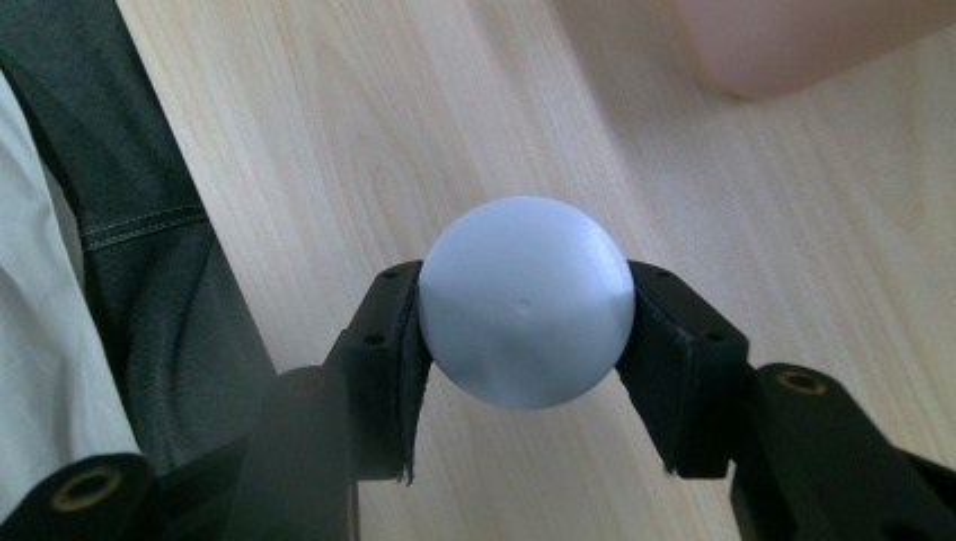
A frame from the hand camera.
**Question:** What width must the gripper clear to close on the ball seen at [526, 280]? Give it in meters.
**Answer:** 0.040

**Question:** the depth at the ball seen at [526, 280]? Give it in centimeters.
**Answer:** 8.8

